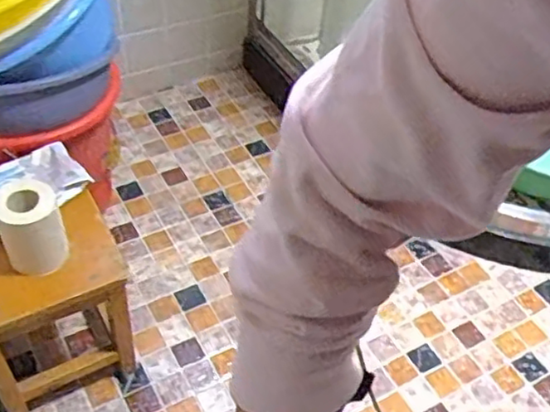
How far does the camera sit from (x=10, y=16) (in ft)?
3.07

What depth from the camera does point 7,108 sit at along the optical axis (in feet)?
3.40

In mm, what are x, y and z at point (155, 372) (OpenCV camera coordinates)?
(-208, 290, 1145)

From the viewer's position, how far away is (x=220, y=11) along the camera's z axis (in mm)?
1681

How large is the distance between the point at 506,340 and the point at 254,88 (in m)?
0.95

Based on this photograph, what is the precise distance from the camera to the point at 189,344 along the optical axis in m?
1.19

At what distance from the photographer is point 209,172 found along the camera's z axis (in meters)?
1.51

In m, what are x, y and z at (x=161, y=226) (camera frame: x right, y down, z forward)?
(-0.240, 0.044, 1.392)

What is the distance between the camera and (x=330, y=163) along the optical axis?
0.32m

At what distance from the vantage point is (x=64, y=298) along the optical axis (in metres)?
0.90

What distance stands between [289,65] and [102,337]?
84.8 cm

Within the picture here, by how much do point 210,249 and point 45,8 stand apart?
56.9 cm

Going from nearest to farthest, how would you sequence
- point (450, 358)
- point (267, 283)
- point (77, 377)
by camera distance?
point (267, 283)
point (77, 377)
point (450, 358)

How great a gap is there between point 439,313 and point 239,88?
0.84 m

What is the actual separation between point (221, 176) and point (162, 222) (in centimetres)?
18.8

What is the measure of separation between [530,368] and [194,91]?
41.61 inches

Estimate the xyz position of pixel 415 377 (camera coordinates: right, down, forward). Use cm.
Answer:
(24.2, 29.7, 113.3)

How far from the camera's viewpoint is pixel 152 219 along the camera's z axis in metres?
1.41

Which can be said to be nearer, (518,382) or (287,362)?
(287,362)

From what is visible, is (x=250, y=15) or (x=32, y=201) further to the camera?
(x=250, y=15)

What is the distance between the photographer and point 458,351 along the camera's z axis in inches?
46.40

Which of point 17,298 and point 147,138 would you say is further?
point 147,138

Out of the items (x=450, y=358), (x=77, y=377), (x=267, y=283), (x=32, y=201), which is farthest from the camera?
(x=450, y=358)
